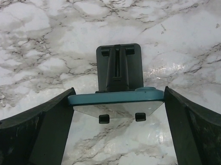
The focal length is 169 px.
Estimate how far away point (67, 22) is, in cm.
27.3
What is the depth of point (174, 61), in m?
0.268
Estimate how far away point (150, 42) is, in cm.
27.0
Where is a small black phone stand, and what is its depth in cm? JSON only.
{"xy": [118, 67], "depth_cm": 21.4}
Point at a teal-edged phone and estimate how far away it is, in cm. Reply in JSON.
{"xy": [117, 97], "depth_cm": 11.3}
